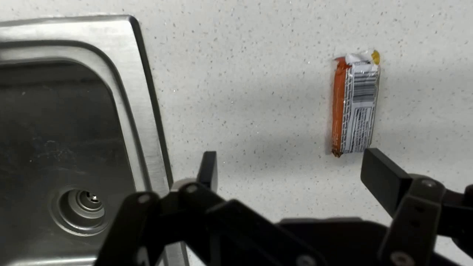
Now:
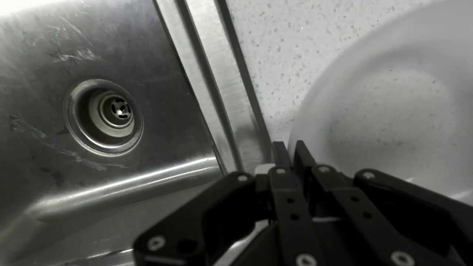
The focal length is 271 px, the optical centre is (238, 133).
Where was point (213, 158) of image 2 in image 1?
hidden
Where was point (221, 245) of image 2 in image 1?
on the gripper
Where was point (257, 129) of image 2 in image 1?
out of view
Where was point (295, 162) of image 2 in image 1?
on the gripper
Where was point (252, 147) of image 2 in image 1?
out of view
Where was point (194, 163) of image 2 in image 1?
hidden
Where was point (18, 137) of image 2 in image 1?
[4, 211]
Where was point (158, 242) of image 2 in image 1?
on the gripper
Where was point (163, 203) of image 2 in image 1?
out of view
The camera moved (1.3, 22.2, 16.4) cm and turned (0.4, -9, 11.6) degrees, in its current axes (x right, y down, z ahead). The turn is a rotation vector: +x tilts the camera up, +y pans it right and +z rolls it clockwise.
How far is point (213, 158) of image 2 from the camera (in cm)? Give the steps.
In image 1: hidden, so can't triangulate
Depth by eye ~ 38.1 cm
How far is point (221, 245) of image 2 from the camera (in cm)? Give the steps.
In image 1: it moves with the camera, so can't triangulate
Depth by eye ~ 10.9 cm
